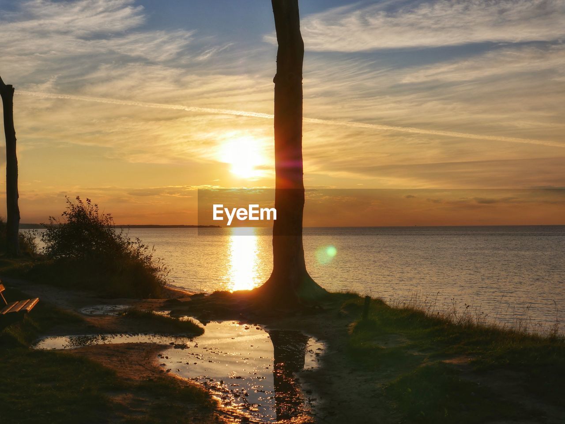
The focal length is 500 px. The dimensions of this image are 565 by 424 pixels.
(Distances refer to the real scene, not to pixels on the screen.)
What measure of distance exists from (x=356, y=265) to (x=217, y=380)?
4755cm

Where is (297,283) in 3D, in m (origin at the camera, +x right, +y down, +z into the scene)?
(0.49, 2.33, 16.11)

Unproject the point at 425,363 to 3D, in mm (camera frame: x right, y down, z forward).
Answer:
(2548, 2690, 8820)

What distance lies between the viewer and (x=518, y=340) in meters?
9.47

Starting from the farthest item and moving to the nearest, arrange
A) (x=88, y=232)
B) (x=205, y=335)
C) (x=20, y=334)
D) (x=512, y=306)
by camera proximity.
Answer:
(x=512, y=306) > (x=88, y=232) > (x=205, y=335) > (x=20, y=334)

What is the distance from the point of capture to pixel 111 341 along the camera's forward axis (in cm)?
1125

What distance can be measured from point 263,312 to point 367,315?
3866 mm

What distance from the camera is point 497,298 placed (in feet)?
103

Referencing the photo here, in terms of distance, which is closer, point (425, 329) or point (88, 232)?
point (425, 329)

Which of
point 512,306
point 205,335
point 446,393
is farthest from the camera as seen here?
point 512,306

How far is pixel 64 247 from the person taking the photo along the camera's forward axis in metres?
21.0

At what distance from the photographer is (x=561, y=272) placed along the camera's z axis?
51281 mm

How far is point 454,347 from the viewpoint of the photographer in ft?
31.0

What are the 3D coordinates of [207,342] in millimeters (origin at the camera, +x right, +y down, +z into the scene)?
(-1784, 3099, 11820)

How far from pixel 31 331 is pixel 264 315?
642 cm

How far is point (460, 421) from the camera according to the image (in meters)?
6.70

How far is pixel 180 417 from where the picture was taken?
271 inches

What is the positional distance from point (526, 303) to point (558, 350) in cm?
2402

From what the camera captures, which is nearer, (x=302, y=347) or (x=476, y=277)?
(x=302, y=347)

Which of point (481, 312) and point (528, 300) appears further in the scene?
point (528, 300)

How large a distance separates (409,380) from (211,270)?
42264mm

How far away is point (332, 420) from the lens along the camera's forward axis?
23.5 feet

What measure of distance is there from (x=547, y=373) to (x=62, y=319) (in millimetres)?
10919
